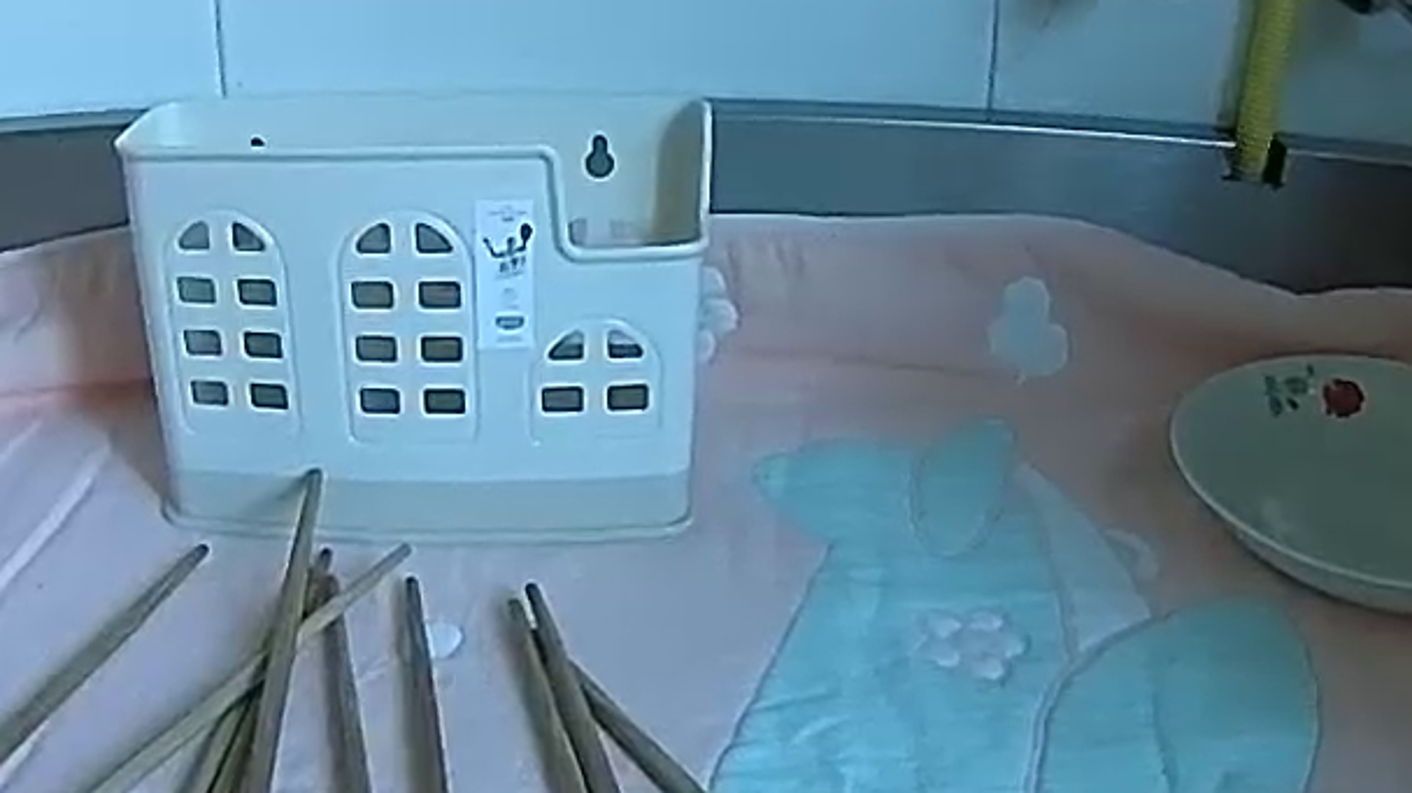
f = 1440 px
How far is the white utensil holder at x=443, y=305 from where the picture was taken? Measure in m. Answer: 0.460 m
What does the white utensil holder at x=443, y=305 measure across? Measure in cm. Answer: 18.8 cm
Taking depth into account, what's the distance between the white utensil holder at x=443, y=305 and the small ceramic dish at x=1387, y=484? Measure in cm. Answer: 37.5 cm
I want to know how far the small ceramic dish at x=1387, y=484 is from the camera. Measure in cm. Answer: 51.3 cm
